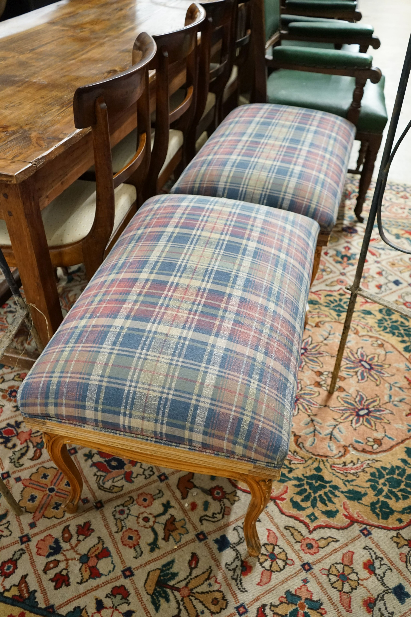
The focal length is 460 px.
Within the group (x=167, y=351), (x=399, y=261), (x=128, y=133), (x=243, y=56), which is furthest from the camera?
(x=243, y=56)

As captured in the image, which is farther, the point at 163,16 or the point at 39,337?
the point at 163,16

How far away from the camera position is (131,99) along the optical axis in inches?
39.9

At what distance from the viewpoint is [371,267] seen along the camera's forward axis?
5.89 ft

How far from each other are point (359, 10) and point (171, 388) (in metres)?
6.22

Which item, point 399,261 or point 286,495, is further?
point 399,261

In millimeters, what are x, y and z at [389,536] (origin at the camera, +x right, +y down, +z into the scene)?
(417, 516, 1049)

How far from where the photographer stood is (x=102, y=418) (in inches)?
31.2

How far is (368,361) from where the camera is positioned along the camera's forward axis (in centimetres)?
144

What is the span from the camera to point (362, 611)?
933 mm

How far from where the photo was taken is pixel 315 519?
3.53 ft

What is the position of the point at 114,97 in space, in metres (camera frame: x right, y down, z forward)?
(-0.19, -0.43, 0.95)

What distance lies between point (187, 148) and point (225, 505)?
1265 millimetres

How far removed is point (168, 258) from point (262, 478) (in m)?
0.47

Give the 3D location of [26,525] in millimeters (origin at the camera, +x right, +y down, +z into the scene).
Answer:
(-408, 494, 1057)

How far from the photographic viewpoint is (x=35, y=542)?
3.37ft

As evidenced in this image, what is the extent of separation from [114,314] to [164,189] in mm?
1421

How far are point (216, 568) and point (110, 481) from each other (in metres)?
0.33

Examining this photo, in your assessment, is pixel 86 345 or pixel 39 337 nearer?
pixel 86 345

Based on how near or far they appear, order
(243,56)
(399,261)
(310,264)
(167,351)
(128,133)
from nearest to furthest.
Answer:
(167,351)
(310,264)
(128,133)
(399,261)
(243,56)

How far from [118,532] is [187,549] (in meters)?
0.16

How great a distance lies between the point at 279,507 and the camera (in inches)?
43.2

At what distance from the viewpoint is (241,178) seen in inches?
51.4
